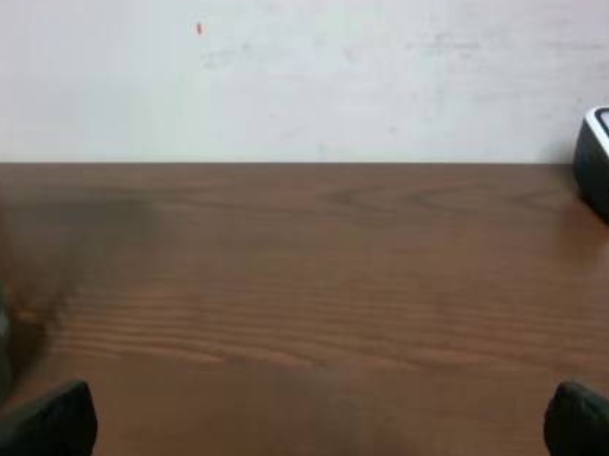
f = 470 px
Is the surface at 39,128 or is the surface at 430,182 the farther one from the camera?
the surface at 39,128
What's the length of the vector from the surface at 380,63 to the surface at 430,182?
Somewhere around 0.150 metres.
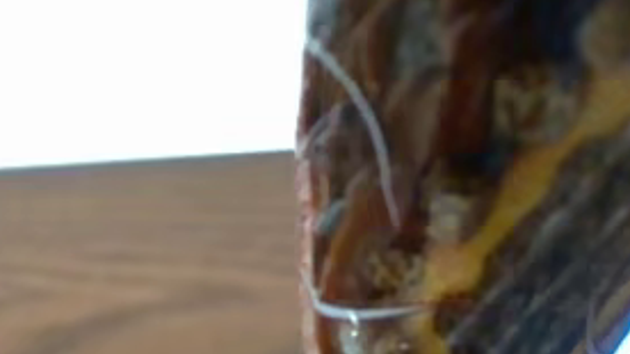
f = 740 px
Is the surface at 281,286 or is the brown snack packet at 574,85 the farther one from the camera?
the surface at 281,286
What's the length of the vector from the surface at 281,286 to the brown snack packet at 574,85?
Somewhere around 0.257 metres.
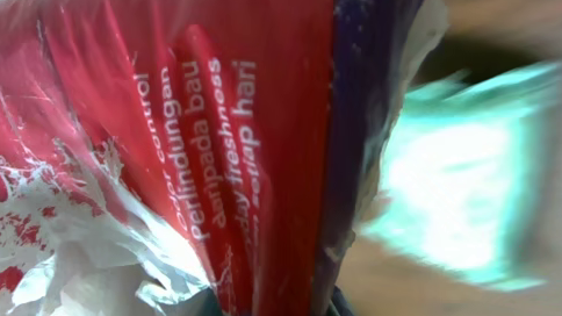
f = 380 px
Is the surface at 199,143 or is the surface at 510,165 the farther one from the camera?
the surface at 510,165
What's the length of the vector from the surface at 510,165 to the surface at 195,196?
Somewhere around 0.166 metres.
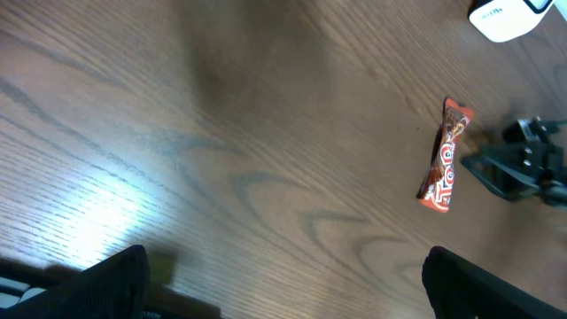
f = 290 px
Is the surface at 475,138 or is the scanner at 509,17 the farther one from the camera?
the surface at 475,138
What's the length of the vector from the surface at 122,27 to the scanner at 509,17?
Somewhere around 0.527 metres.
